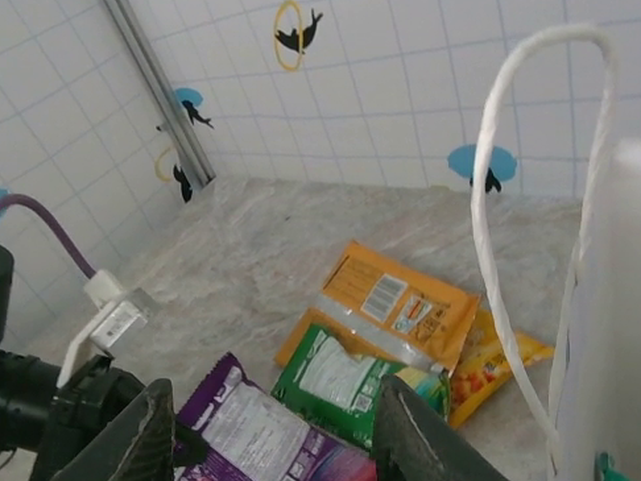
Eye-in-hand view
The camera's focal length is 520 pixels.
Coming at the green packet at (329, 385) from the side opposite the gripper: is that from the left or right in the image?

right

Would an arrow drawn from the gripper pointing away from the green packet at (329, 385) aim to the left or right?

left

